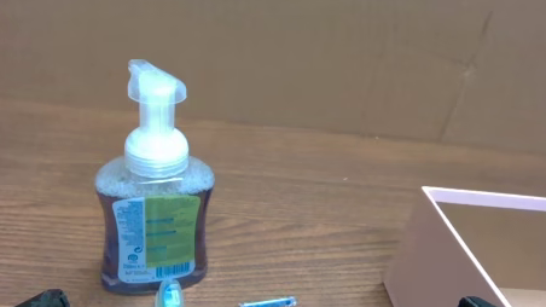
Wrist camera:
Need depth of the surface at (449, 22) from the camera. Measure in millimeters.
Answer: About 576 mm.
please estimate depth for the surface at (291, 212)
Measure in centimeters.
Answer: Around 42.0 cm.
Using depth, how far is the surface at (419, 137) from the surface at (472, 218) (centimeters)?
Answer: About 35.5 cm apart.
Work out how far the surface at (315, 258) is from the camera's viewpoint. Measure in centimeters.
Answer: 36.0 cm or so.
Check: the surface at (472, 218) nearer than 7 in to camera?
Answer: nope
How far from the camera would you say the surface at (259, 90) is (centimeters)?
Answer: Around 59.3 cm.
